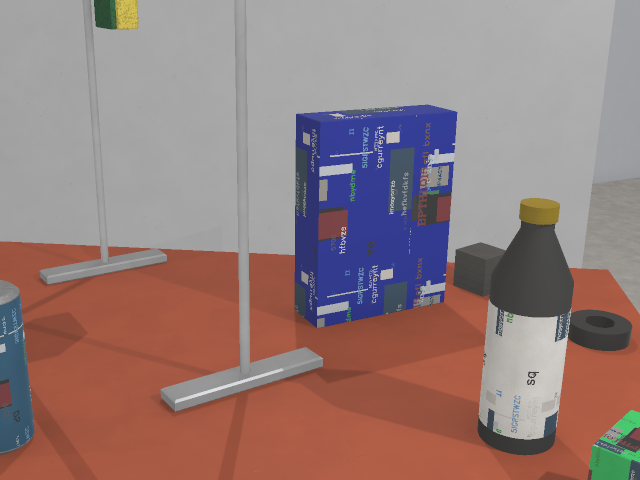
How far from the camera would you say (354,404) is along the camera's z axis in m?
0.73

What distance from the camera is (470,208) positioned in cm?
127.0

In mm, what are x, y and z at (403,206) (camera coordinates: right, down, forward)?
(93, -37, 899)

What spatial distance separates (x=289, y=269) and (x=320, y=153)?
0.27 meters

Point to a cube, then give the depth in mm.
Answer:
[476, 267], 986 mm

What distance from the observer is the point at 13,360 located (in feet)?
2.07

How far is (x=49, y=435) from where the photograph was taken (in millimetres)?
678

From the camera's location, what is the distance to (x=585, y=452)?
667 mm

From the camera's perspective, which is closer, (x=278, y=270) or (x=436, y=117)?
(x=436, y=117)

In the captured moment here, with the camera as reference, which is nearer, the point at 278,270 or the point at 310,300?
the point at 310,300

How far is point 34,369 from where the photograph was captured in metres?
0.79

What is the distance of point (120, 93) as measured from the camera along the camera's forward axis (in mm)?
1264

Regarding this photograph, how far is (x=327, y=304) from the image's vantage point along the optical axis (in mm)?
888

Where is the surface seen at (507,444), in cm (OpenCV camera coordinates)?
(15.4, 16.8, 66.3)

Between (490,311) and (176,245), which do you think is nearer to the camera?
(490,311)

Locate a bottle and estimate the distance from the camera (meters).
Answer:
(526, 336), 0.630 meters

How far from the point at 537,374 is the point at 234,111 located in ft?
2.47

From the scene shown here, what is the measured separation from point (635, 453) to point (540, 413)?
115 millimetres

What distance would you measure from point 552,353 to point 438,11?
69.1 centimetres
